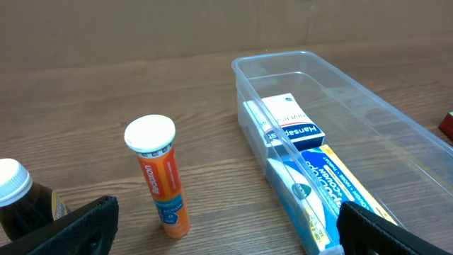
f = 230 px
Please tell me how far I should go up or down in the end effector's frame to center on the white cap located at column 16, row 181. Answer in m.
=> down: 0.032 m
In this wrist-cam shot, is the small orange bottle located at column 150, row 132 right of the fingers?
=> no
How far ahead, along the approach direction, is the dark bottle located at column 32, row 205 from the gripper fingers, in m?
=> 0.056 m
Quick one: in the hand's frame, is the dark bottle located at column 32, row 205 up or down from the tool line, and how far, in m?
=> down: 0.054 m
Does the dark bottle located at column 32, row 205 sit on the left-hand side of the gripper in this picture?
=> yes
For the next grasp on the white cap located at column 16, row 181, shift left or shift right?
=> left
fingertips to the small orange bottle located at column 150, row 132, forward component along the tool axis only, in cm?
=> 6.7 cm
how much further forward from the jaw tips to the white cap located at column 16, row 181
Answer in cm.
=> 5.6 cm
